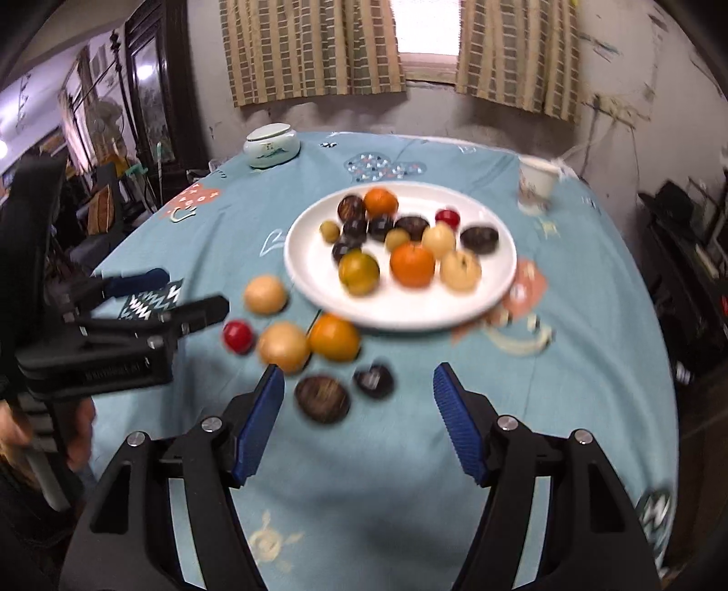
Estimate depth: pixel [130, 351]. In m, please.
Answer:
Roughly 0.083 metres.
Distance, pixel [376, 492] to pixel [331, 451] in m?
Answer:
Roughly 0.045 metres.
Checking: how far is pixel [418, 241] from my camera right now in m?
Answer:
Roughly 0.321 metres.
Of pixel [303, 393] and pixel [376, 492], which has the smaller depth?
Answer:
Pixel [376, 492].
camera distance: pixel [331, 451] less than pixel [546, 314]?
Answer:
Yes.
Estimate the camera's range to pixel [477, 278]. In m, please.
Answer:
Roughly 0.253 metres.
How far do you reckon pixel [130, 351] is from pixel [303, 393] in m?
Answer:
Roughly 0.132 metres.
